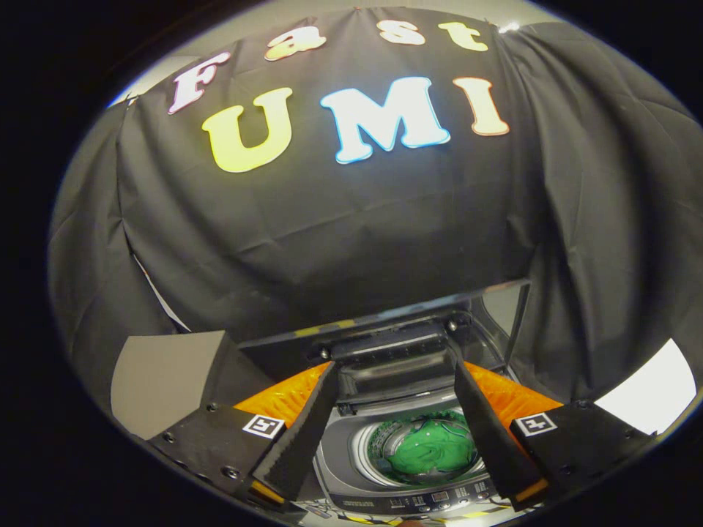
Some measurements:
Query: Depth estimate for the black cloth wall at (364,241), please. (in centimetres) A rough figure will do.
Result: 77cm
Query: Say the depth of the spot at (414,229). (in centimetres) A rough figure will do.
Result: 75cm
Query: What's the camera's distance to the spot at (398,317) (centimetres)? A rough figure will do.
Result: 23cm
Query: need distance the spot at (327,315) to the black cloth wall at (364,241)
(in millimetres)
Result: 370mm
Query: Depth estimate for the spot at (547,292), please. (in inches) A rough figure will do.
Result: 29in
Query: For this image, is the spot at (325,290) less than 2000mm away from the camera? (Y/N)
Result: Y
